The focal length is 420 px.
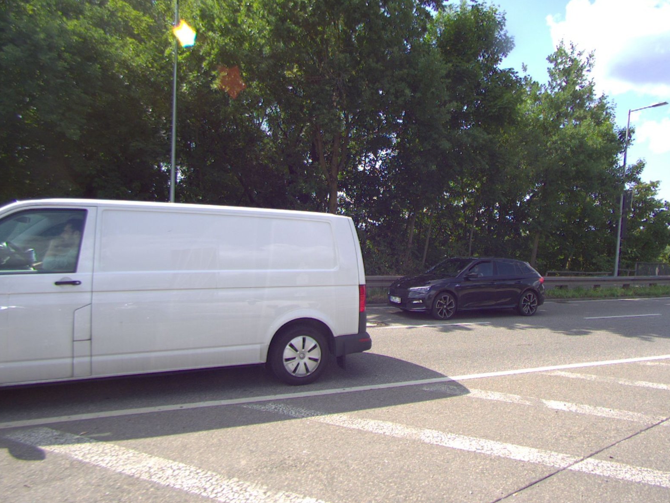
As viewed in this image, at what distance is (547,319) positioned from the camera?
9.63 metres

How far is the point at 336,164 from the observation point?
16263 mm

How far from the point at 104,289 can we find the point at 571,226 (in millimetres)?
23657

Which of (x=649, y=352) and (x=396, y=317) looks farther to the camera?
(x=396, y=317)

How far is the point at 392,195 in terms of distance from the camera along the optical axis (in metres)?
17.6

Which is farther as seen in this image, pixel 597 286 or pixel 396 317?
pixel 597 286

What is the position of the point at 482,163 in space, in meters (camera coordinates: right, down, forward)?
(4.89, -2.81, 13.85)

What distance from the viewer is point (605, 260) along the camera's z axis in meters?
23.0

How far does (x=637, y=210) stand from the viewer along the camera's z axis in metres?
24.8

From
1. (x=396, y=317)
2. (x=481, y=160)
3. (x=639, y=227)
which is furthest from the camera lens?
(x=639, y=227)

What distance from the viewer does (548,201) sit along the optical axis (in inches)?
776

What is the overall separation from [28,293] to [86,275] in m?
0.46

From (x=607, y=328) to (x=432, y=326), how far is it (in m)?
3.59

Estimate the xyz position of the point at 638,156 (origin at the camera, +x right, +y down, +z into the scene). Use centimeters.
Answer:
(1717, -514, 2331)

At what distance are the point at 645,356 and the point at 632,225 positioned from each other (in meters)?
23.3

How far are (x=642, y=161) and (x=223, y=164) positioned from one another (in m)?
22.5

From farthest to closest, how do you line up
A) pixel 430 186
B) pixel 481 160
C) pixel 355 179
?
1. pixel 355 179
2. pixel 430 186
3. pixel 481 160

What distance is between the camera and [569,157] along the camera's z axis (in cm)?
1669

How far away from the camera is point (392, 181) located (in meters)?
16.4

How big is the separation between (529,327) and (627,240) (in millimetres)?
21682

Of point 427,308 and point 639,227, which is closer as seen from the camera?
point 427,308

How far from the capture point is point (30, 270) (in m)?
3.84

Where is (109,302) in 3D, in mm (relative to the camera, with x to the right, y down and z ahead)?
(-2055, 446, 3926)
